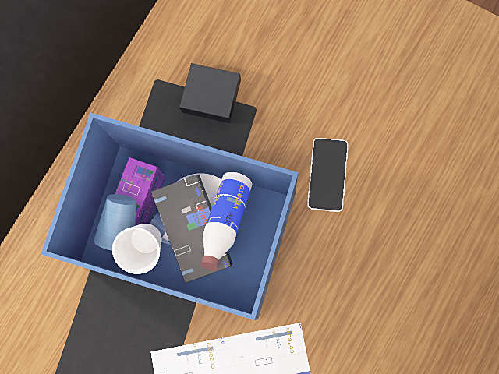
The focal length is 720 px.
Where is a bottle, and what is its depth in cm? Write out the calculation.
Pixel: (224, 218)
Edges: (207, 269), (239, 174)
Apparent span = √((239 − 207)² + (269 − 174)²) = 100 px
Real span ≈ 17.9 cm
Distance from the camera = focal length × real span ÷ apparent span = 720 × 17.9 ÷ 100 = 128.9 cm
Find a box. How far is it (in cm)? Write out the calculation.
Pixel: (210, 93)
Edges: (184, 87), (235, 98)
Apparent span = √((235 − 184)² + (98 − 87)²) = 52 px
Real span ≈ 10.6 cm
Distance from the camera = focal length × real span ÷ apparent span = 720 × 10.6 ÷ 52 = 146.8 cm
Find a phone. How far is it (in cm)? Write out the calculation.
Pixel: (327, 174)
Edges: (324, 210), (331, 138)
Apparent span = √((331 − 324)² + (210 − 138)²) = 72 px
Real span ≈ 14.8 cm
Distance from the camera = focal length × real span ÷ apparent span = 720 × 14.8 ÷ 72 = 148.0 cm
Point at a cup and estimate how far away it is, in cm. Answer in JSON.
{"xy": [137, 248], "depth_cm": 127.9}
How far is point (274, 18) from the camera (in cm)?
151.1
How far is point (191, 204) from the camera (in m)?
1.263
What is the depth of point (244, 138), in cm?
146.8
